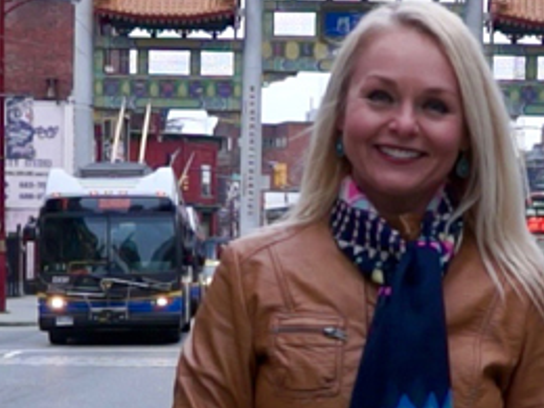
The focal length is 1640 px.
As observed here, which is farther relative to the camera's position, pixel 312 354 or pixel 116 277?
pixel 116 277

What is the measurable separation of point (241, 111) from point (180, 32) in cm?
535

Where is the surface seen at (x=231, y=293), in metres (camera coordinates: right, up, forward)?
(-0.08, -0.17, 3.13)

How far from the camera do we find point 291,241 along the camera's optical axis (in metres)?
3.18

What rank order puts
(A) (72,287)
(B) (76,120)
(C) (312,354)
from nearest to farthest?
(C) (312,354), (A) (72,287), (B) (76,120)

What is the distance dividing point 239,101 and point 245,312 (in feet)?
142

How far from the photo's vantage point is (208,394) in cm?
310

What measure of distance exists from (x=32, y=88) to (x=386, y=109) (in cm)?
6717

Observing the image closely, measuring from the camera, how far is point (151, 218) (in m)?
29.6

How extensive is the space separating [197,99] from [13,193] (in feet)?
65.4

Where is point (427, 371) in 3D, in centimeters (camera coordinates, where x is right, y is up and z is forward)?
(28, -30, 294)

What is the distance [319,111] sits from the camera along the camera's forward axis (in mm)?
3351

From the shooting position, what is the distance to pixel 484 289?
10.2ft

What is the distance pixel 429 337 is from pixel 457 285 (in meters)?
0.20

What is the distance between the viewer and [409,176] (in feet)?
10.4

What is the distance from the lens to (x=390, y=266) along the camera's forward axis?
308 centimetres

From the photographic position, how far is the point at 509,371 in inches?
123

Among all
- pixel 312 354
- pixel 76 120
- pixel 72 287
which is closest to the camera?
pixel 312 354

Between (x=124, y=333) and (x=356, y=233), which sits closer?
(x=356, y=233)

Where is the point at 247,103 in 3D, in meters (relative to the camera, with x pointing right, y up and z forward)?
(-0.66, 2.76, 45.28)

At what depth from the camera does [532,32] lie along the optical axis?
48.3 m

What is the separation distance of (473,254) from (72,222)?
26.6 meters

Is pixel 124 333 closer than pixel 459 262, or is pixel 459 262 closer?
pixel 459 262
